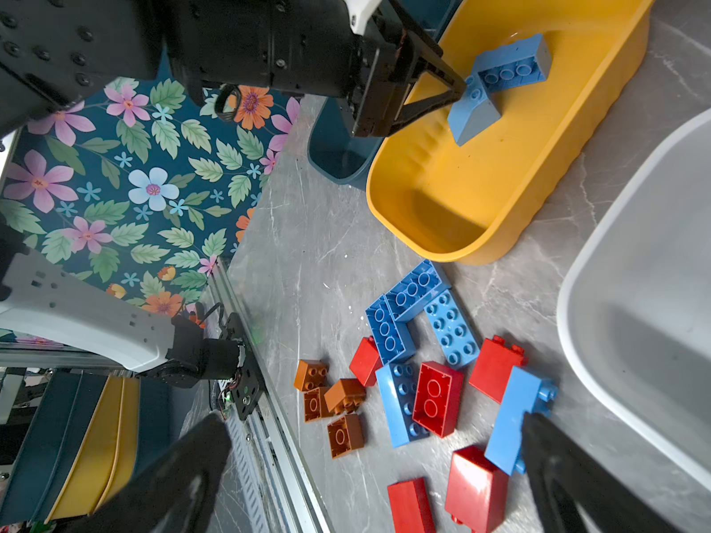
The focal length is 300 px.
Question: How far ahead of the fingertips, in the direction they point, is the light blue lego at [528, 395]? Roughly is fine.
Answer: 8 cm forward.

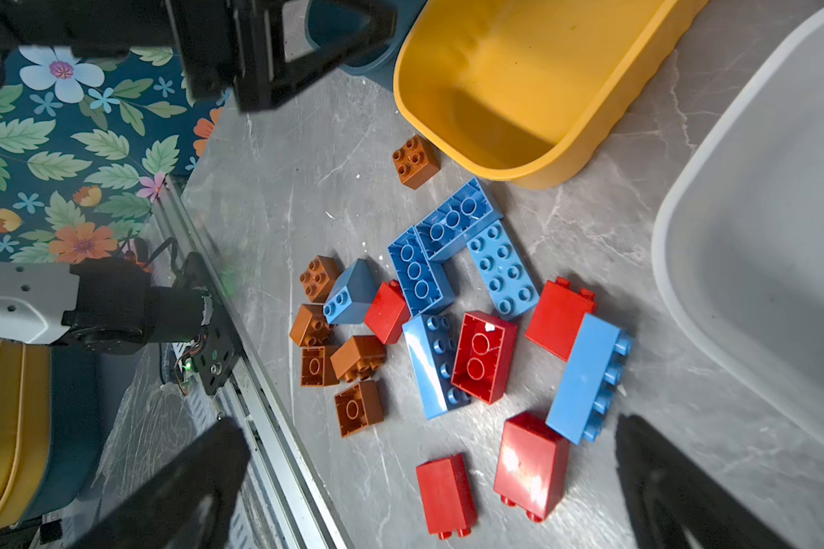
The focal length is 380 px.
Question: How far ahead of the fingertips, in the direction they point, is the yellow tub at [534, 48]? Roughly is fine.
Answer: 26 cm forward.

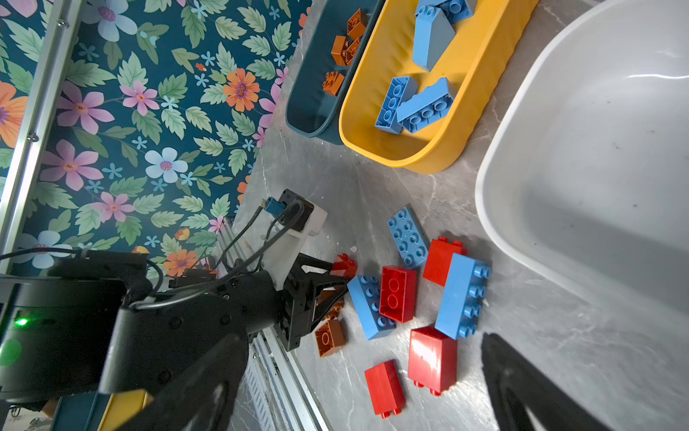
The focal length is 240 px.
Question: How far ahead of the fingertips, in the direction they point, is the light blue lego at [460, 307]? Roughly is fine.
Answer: 8 cm forward.

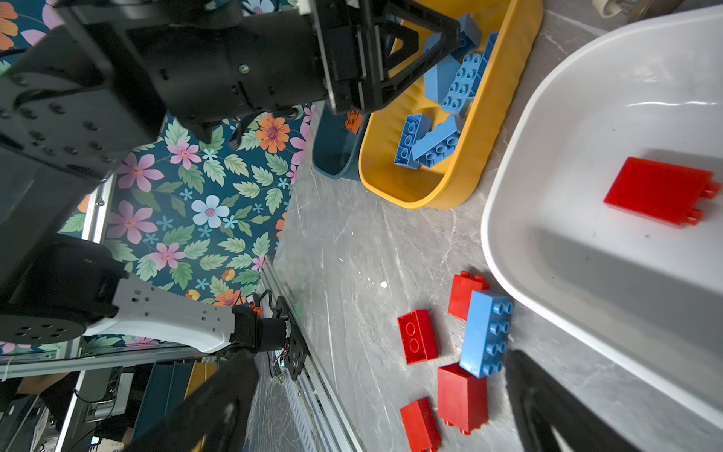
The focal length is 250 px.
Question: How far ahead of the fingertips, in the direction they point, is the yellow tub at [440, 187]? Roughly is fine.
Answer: 16 cm forward.

